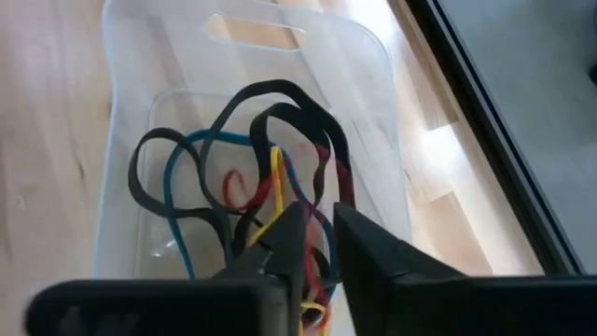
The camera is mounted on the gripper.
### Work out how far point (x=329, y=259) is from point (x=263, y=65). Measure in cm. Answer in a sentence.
It comes to 15.1 cm.

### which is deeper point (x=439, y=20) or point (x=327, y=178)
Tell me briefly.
Looks like point (x=439, y=20).

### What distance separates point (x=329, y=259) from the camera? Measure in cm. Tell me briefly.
16.9 cm or so.

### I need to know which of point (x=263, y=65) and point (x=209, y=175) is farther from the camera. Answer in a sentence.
That would be point (x=263, y=65).

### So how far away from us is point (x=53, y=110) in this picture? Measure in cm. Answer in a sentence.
It's about 18.3 cm away.

